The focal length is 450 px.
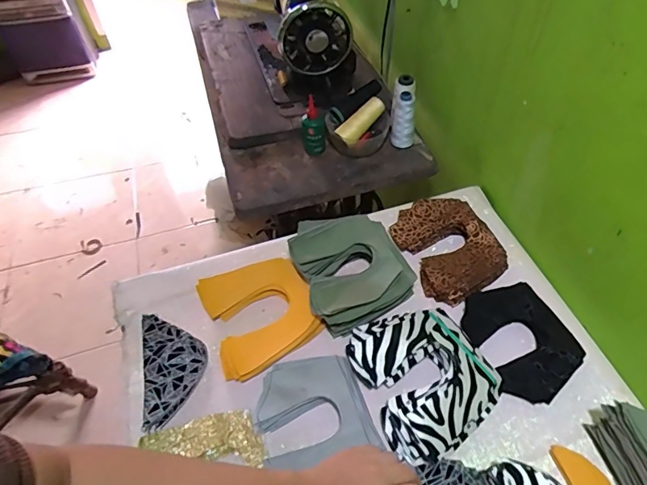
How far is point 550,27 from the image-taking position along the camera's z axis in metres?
0.523

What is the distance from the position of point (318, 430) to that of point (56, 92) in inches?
88.90

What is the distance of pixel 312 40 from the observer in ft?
2.704

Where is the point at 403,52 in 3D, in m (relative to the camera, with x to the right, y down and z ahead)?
(0.176, -0.415, 0.950)

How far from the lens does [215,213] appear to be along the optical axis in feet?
5.684

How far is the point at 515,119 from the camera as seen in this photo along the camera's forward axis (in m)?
0.650

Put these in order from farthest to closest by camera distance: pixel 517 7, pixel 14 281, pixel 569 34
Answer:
pixel 14 281, pixel 517 7, pixel 569 34

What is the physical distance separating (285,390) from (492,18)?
605 millimetres

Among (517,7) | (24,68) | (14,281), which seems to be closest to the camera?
(517,7)

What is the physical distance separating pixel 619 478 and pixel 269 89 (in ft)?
2.970

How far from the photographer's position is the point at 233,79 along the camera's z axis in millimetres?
1021

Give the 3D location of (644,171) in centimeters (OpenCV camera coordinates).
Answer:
(34.8, -7.6, 45.0)

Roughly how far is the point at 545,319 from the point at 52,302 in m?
1.511

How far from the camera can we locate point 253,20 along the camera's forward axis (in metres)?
1.160

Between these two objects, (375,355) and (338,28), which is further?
(338,28)

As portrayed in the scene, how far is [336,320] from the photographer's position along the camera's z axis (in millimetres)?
606

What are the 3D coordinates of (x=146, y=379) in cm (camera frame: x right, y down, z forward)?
(-21.5, 16.7, 60.5)

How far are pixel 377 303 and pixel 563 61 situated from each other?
394mm

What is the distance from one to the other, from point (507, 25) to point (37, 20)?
2.237m

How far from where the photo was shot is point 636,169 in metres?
0.459

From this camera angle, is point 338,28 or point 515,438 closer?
point 515,438

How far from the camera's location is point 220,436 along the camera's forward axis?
567 millimetres

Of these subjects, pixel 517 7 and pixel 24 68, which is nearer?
pixel 517 7
